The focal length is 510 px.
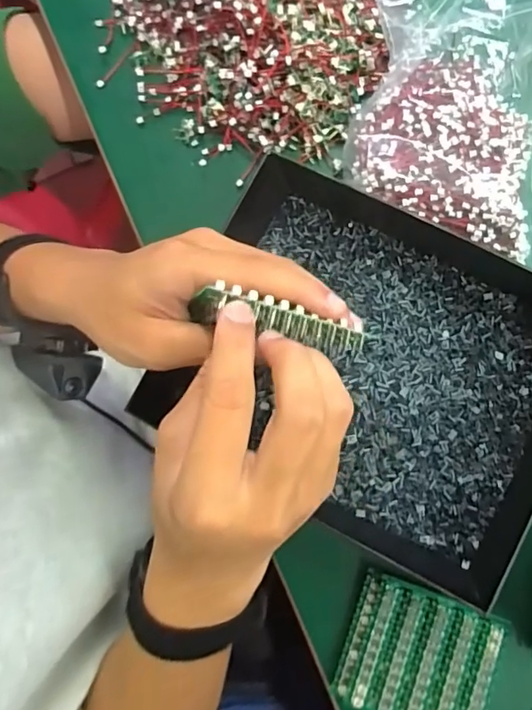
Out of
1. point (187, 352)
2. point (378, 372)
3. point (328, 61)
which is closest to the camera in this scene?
point (187, 352)

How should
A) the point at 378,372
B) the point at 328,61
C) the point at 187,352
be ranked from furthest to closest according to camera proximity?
the point at 328,61 > the point at 378,372 > the point at 187,352

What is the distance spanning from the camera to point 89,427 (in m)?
0.42

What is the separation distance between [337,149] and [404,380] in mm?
202

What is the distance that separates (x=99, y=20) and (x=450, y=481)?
0.47m

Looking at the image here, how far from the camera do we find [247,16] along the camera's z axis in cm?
35.6

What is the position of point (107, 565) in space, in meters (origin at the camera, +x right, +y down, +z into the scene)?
(-0.088, 0.125, 0.352)

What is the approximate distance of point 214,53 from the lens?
1.315 feet

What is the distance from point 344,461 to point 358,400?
40 millimetres

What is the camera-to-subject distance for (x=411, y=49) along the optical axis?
0.34 m

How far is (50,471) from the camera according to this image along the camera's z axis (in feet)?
1.16

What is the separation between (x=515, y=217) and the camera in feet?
1.06

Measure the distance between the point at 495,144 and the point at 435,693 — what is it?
367 millimetres

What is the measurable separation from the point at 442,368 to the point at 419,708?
0.22 meters

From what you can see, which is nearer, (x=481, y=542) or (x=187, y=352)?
(x=187, y=352)

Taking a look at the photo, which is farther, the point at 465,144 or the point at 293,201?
the point at 293,201

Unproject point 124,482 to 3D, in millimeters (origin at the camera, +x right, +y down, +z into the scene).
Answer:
(-95, 90, 421)

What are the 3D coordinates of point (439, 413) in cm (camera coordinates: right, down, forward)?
(11.8, 3.5, 31.9)

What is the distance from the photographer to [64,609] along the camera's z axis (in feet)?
1.02

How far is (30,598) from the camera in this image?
29.7cm

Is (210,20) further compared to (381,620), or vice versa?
(210,20)

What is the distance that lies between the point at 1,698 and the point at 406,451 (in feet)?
0.75

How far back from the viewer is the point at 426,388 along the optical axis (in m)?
0.32
